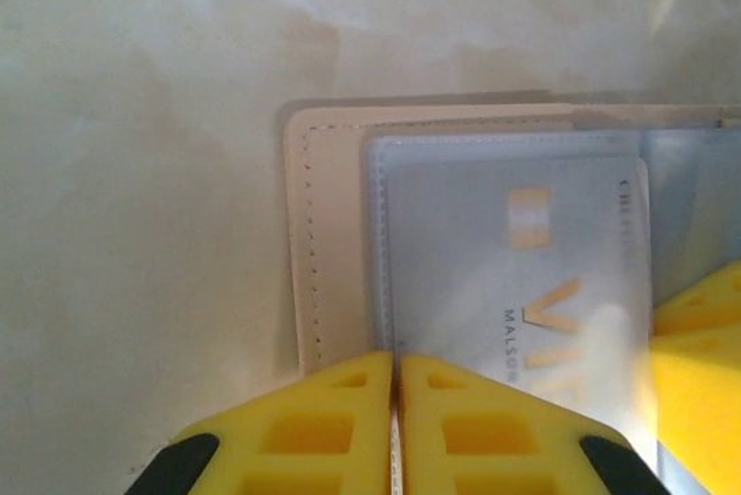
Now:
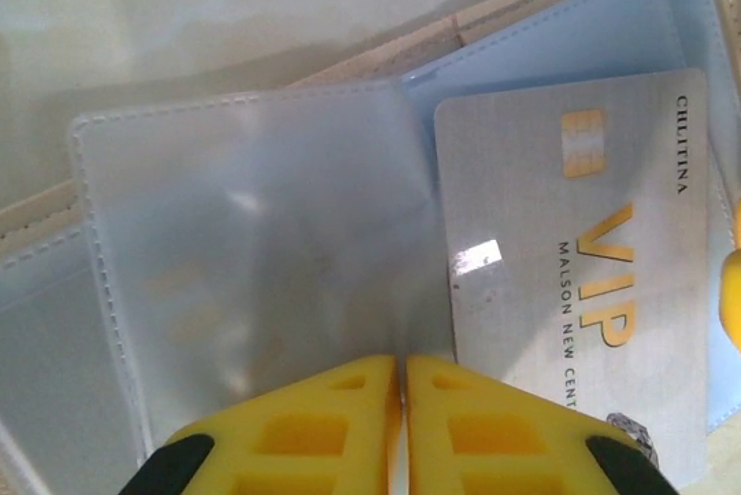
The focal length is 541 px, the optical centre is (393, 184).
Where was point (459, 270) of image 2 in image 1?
moved
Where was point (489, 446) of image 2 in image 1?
on the gripper
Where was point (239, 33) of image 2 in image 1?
[491, 58]
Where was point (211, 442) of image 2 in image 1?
on the gripper
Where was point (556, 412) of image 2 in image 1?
on the gripper
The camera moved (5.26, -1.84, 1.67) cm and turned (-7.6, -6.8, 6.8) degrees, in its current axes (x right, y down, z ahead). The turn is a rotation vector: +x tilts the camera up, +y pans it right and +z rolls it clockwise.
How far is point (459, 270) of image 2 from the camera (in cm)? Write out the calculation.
Match in image 1: it moved, so can't triangulate
Depth ~ 9.1 cm
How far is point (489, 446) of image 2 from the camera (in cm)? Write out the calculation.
Match in image 1: it moves with the camera, so can't triangulate
Depth ~ 7.2 cm
